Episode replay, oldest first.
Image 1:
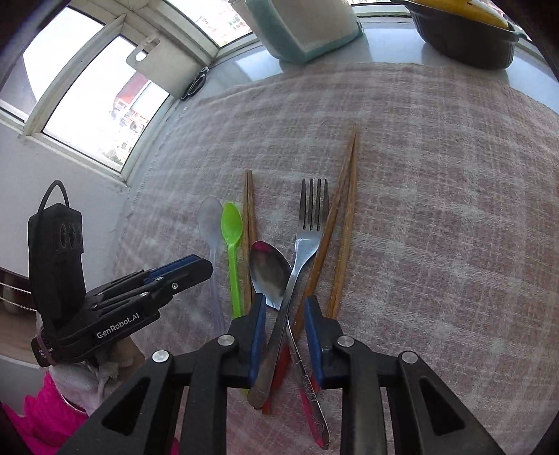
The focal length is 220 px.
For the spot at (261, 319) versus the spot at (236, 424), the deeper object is the spot at (236, 424).
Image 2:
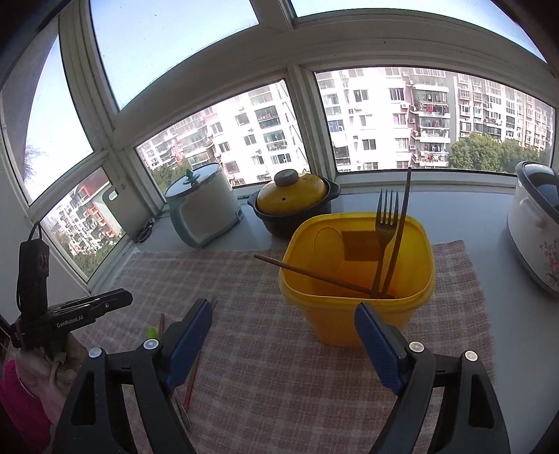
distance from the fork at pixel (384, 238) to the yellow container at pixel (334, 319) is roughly 106 mm
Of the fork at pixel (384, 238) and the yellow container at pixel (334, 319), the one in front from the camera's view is the yellow container.
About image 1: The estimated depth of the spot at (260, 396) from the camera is 135 mm.
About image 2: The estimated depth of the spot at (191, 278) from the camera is 446 mm.
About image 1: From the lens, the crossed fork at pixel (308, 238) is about 159 mm away.
